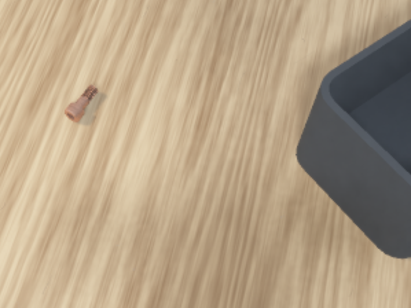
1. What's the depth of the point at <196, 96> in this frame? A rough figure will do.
427 mm
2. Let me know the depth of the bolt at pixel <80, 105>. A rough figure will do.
407 mm
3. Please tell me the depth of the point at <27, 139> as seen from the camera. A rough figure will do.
403 mm
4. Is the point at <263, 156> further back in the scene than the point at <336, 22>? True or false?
false
